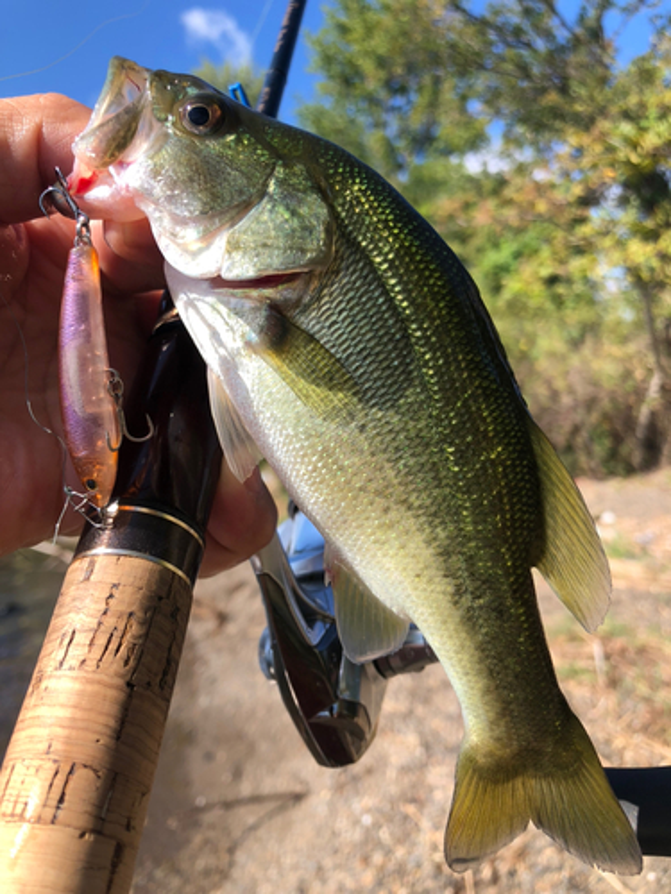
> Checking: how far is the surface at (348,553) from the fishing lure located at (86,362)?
About 6.6 cm apart.
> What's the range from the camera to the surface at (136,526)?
The depth is 16.2 cm.
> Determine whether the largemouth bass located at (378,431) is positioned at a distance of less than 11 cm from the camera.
nope
